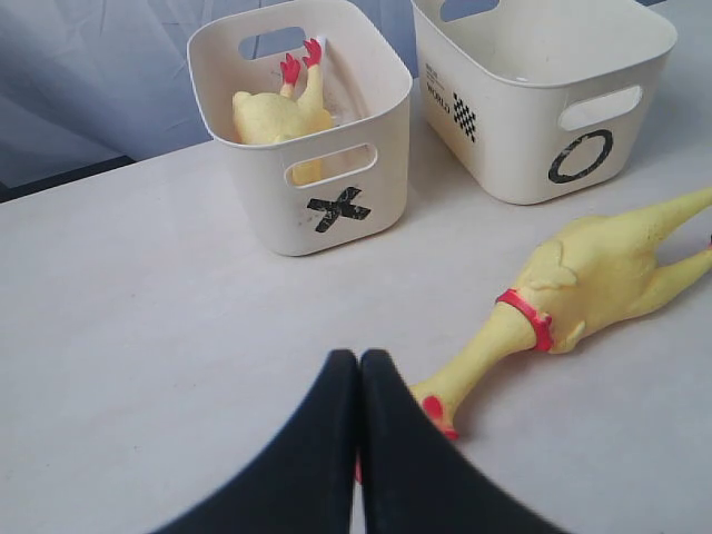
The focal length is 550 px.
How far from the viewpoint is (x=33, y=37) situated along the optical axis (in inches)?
27.48

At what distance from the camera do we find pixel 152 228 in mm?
580

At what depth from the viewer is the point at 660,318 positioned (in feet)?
1.453

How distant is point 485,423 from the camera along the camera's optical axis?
40.0 centimetres

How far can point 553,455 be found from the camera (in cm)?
37.9

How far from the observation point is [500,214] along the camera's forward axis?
0.541 meters

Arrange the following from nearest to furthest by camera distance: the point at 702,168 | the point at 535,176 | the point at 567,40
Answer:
the point at 535,176 < the point at 702,168 < the point at 567,40

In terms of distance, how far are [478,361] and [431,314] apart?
0.302 ft

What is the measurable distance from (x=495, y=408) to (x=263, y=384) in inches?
7.12

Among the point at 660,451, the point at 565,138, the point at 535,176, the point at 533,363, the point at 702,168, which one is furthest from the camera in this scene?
the point at 702,168

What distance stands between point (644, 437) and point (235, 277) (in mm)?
358

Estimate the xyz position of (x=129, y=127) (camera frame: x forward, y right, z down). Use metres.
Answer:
(0.828, -0.337, -0.172)

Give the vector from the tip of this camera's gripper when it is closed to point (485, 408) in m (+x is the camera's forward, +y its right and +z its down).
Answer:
(0.287, 0.095, 0.091)

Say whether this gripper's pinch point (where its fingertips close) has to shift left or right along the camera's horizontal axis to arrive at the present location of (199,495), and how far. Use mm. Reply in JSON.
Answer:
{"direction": "left", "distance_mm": 110}

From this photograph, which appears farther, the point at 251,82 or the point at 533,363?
the point at 251,82

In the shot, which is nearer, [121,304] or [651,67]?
[651,67]

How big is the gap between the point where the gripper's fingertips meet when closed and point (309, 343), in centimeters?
34.9

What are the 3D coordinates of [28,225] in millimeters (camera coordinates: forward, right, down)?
(605, -356, -18)

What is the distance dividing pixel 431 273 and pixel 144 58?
0.507 meters

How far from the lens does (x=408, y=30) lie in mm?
837

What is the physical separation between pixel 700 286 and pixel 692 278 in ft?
0.132

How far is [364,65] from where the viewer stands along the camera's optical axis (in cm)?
57.9

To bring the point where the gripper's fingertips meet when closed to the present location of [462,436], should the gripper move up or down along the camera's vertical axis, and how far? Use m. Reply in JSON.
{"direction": "down", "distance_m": 0.108}

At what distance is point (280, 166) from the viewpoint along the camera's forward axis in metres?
0.434

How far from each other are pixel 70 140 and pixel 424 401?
79.9 cm

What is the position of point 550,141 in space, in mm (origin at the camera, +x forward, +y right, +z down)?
(478, 170, -87)

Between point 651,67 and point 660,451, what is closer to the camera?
point 660,451
